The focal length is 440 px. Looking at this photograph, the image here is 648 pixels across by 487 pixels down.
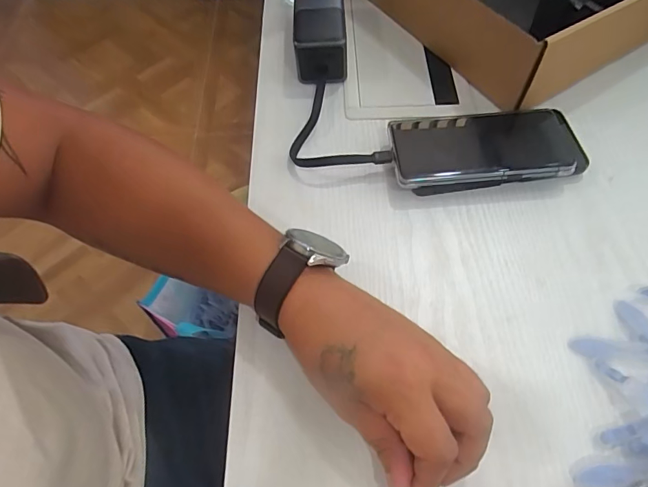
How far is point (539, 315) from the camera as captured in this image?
1.082 feet

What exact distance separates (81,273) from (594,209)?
113.8 centimetres

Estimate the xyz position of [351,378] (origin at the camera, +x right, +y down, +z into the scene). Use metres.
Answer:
(0.016, 0.080, 0.257)

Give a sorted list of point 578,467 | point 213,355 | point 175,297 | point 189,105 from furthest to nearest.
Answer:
1. point 189,105
2. point 175,297
3. point 213,355
4. point 578,467

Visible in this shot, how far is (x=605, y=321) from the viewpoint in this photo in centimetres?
32.4

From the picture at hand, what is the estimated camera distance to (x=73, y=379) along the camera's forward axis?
1.258ft

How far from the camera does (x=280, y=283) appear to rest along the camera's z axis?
0.954 feet

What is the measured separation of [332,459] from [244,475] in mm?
58

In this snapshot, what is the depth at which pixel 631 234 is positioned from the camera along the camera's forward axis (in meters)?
0.362

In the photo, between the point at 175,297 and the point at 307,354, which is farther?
the point at 175,297

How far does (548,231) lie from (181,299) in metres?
0.735

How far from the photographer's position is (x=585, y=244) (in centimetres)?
35.6

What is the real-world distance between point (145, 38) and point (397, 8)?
51.70 inches

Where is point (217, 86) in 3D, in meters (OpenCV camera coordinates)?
(-0.345, -0.508, 1.457)

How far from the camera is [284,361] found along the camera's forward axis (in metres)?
0.326

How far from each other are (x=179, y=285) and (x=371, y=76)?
588mm

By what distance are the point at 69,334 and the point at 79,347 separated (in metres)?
0.016

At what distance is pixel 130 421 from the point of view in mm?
402

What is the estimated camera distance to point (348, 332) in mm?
268

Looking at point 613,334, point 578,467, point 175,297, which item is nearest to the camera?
point 578,467

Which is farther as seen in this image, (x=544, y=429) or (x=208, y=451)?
(x=208, y=451)

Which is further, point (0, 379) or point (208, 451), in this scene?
point (208, 451)

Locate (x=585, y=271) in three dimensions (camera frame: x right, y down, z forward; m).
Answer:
(0.211, 0.023, 0.343)
